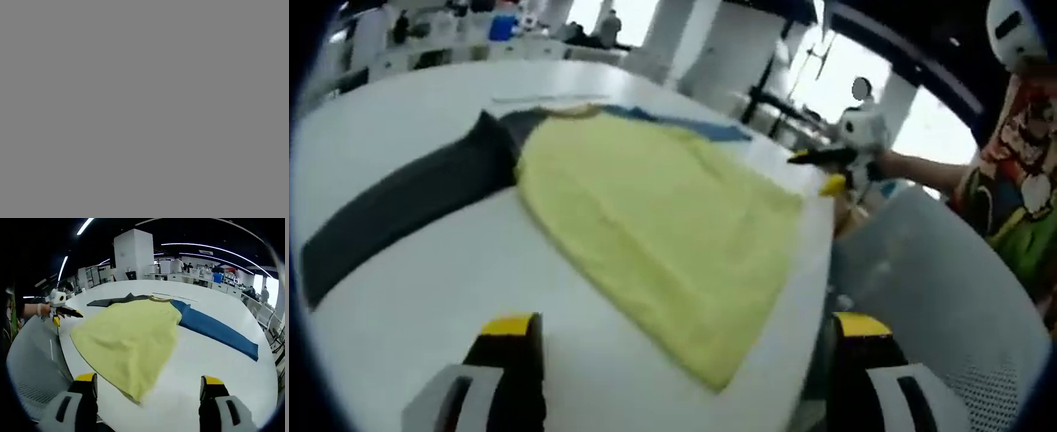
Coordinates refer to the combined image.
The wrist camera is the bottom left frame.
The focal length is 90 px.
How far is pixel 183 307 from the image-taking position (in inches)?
13.50

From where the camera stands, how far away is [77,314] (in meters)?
0.356

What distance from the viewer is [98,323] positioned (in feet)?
1.056

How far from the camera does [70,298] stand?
1.105 metres

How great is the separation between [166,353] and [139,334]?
9.2cm

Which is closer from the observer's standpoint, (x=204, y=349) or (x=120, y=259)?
(x=204, y=349)

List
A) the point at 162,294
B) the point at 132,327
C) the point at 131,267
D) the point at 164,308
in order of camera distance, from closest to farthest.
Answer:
the point at 132,327 < the point at 164,308 < the point at 162,294 < the point at 131,267

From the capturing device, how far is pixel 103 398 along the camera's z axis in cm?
12.5

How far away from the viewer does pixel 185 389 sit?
13.1 cm

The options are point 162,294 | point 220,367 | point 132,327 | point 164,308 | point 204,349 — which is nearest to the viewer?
point 220,367

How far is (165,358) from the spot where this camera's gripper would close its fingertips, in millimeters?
66

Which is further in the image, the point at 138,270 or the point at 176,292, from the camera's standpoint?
the point at 138,270

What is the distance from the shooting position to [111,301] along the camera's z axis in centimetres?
45.0

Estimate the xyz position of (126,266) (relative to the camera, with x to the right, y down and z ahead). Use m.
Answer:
(-0.703, -2.209, 2.581)

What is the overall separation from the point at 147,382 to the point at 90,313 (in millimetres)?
450

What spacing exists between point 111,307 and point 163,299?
24.9 cm

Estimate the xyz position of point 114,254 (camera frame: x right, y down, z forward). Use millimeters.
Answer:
(-1253, -2932, 2538)

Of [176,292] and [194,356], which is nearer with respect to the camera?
[194,356]

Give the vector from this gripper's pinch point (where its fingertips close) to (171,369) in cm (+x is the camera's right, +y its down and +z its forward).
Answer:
(3.6, 1.9, 4.0)

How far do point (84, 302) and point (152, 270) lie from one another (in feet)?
7.957

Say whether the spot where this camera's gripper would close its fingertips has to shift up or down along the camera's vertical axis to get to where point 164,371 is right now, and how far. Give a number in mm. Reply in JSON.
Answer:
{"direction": "down", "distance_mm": 22}

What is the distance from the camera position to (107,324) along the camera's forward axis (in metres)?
0.311

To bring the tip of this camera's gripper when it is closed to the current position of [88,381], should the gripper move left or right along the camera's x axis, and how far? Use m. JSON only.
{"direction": "left", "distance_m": 0.074}

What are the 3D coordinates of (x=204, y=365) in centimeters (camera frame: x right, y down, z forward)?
(11.9, 7.1, 16.1)

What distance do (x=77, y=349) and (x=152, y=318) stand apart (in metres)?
0.265

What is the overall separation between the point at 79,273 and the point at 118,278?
3557 mm

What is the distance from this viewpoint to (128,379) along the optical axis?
15.7cm
